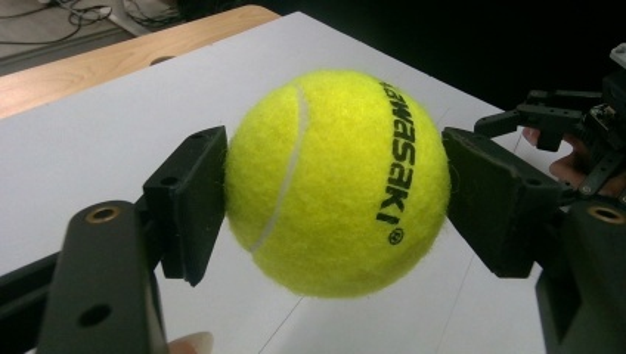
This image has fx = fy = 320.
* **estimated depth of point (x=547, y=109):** 29.1 cm.
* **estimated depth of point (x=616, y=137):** 25.1 cm.
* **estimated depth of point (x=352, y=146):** 6.6 cm.
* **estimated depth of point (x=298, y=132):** 6.8 cm.
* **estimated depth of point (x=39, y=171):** 25.1 cm.
